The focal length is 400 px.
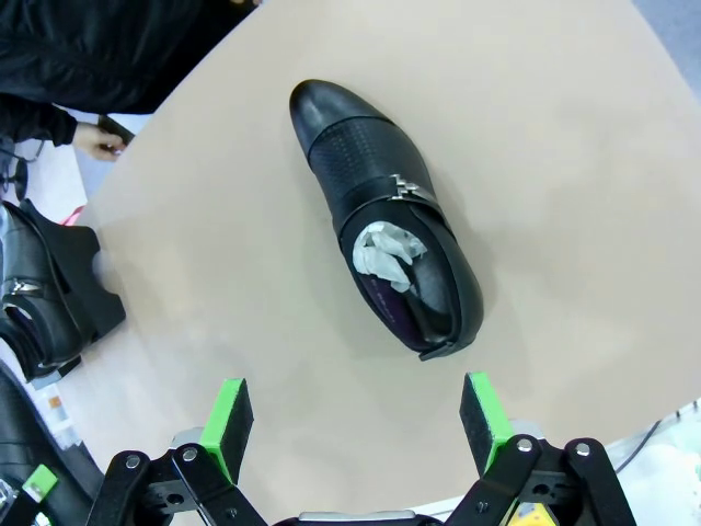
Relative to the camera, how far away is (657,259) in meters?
0.28

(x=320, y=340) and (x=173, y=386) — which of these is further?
(x=173, y=386)

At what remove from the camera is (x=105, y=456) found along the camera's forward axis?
69.3 centimetres

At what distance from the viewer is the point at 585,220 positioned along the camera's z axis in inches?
11.72

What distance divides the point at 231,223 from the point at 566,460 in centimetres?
41.6

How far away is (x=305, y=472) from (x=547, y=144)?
0.46m

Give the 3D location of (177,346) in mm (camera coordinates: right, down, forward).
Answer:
(-240, 104, 511)

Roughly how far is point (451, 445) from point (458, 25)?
1.358 ft

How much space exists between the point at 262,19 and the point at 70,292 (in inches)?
17.49

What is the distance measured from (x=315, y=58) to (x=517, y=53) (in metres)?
0.20

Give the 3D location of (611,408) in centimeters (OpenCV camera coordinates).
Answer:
(25.1, 13.1, 30.9)

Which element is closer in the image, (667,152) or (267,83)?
(667,152)

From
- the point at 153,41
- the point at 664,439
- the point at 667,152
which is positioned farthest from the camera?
the point at 153,41

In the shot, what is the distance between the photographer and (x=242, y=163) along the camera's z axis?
0.42 meters

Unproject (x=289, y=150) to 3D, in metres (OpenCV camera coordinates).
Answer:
(-0.063, -0.125, 0.393)

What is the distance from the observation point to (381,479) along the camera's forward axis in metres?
0.42

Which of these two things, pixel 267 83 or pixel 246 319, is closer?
pixel 267 83

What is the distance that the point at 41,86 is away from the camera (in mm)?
423

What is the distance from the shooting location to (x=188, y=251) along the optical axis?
0.47 metres

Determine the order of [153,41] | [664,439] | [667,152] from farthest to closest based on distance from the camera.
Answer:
[153,41]
[664,439]
[667,152]

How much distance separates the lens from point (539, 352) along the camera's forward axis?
1.088 feet

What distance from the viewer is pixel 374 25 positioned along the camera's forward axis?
336mm

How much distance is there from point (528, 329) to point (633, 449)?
29.2 cm
